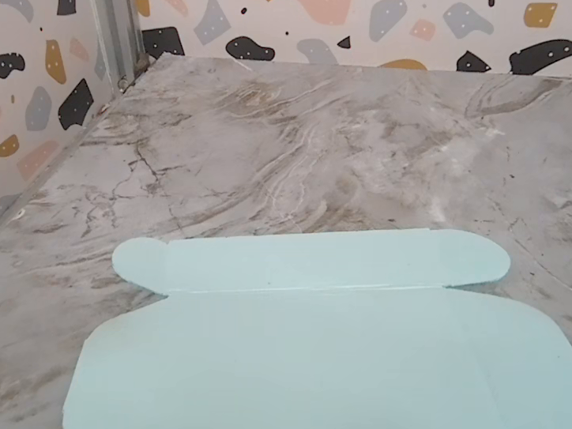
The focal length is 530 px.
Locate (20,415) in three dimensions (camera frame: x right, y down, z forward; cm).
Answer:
(-12.0, 8.5, 22.5)

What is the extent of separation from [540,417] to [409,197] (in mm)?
143

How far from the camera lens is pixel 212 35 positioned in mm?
528

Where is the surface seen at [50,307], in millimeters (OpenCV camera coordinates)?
(-129, 48, 272)

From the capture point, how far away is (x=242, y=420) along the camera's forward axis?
227 millimetres

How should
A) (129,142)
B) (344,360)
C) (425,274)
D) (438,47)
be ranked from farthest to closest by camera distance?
1. (438,47)
2. (129,142)
3. (425,274)
4. (344,360)

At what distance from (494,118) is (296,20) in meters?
0.195

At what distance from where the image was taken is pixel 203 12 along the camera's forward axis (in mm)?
515

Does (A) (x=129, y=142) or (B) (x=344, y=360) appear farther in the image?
(A) (x=129, y=142)

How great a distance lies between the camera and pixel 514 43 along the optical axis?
48.0 centimetres

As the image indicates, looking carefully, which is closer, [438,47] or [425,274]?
[425,274]

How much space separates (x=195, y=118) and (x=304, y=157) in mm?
102

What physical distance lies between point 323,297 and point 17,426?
156 mm

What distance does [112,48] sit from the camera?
20.48 inches

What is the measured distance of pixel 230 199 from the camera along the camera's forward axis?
34.2 cm

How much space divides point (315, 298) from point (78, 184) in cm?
18.6

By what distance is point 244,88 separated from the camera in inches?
18.10

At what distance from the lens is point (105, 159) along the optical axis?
37.7cm

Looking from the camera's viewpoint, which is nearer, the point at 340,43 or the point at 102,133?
the point at 102,133

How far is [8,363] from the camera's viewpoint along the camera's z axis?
0.804 ft

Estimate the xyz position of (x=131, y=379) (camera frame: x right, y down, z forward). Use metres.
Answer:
(-0.072, 0.071, 0.238)

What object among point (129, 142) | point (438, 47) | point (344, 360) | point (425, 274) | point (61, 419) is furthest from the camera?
point (438, 47)

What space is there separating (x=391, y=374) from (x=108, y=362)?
5.09 inches
